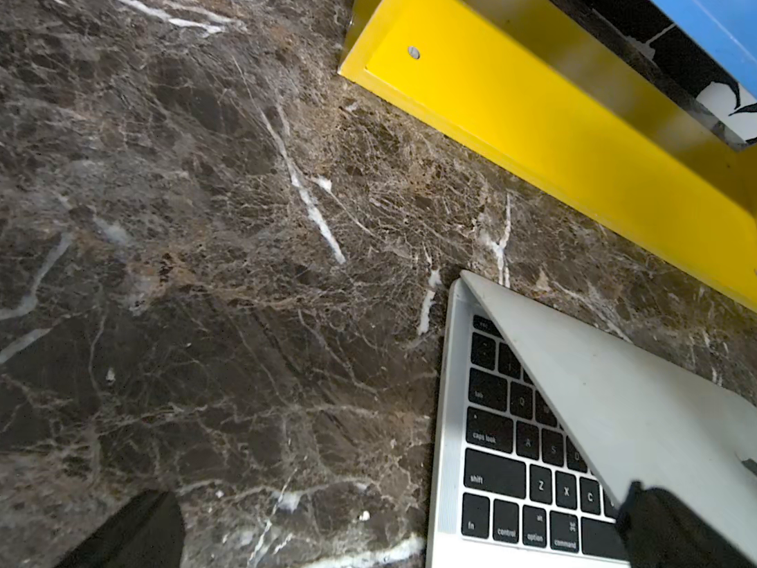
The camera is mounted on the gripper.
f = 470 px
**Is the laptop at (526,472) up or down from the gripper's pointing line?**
Move down.

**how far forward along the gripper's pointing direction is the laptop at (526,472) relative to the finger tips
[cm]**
Roughly 10.4 centimeters ahead of the tips.

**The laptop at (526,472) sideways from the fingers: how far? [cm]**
Roughly 6.5 centimeters to the right.

